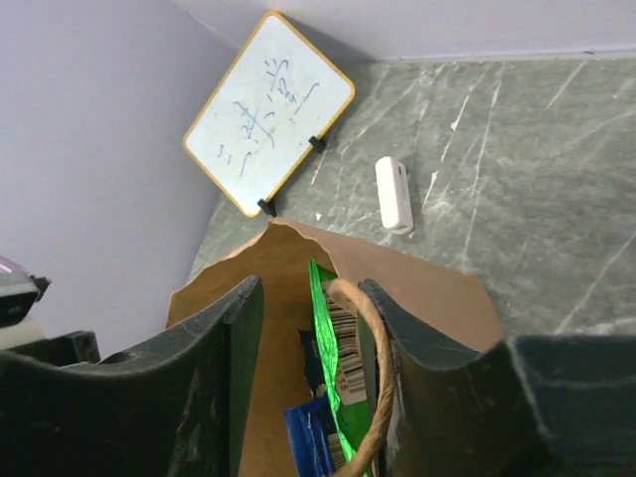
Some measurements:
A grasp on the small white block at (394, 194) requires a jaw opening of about 41 millimetres.
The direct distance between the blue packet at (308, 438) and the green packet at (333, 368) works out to 113 millimetres.
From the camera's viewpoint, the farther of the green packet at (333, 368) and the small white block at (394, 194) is the small white block.
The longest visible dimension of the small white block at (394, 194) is 105 millimetres.
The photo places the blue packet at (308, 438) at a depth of 305 millimetres.
